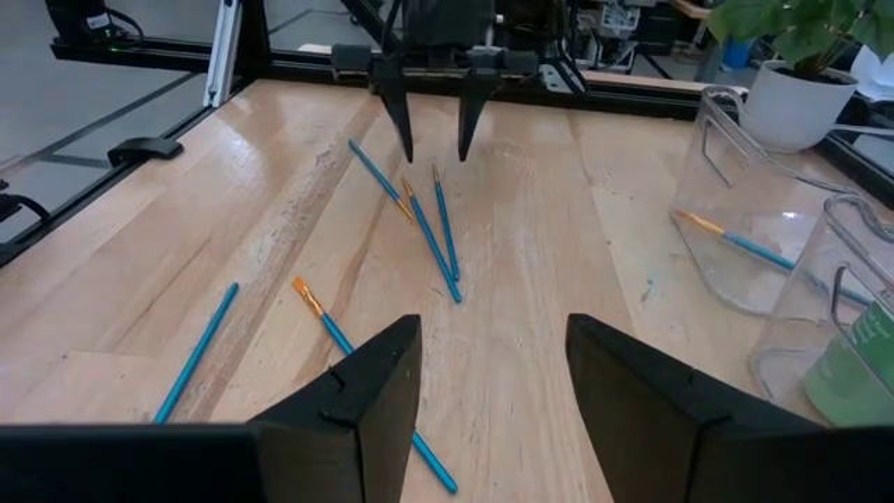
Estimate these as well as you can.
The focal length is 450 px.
**Question:** Which way should the end effector shift to line up with the thin blue paintbrush at 299,285, left or right?
**Answer:** left

**Question:** What's the along-axis gap between the gripper tips and the thin blue paintbrush at 299,285 (cm)?
**Answer:** around 18.0 cm

